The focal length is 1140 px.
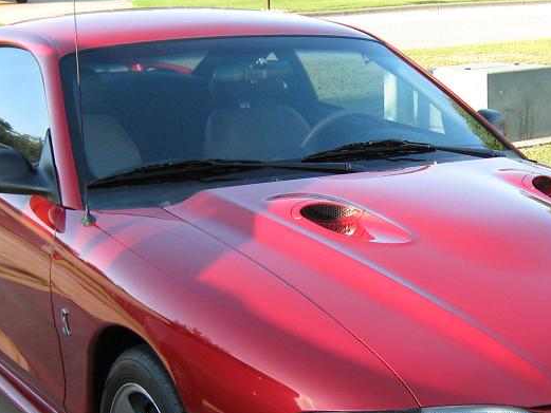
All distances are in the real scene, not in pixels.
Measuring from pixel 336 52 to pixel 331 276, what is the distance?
1716mm

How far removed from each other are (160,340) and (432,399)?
0.81m

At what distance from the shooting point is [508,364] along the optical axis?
259 cm

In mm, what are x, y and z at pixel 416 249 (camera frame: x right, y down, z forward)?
(385, 118, 3114)

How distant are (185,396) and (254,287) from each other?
0.32 meters

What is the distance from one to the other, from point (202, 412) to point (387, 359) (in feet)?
1.70

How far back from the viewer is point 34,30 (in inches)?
175

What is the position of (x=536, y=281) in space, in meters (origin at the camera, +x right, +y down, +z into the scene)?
(0.68, 0.20, 2.95)

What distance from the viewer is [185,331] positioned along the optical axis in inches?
115

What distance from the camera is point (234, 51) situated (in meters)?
4.25

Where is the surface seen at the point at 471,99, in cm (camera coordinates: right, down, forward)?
(174, -95, 1012)

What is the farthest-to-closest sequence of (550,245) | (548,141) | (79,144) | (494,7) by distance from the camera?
(494,7)
(548,141)
(79,144)
(550,245)

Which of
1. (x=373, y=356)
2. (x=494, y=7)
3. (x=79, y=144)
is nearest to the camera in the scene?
(x=373, y=356)

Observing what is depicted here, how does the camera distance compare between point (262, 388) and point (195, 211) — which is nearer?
point (262, 388)

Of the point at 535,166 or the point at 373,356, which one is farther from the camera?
the point at 535,166

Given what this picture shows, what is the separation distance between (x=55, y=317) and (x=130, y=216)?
419mm

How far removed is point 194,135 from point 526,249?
1.29m

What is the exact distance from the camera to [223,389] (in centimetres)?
275

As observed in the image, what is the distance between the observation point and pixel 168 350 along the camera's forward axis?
2.96 m

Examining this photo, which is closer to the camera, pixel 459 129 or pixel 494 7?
pixel 459 129

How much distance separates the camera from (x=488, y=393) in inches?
99.4

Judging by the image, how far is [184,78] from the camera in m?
4.09

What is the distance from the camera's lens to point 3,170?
12.1ft
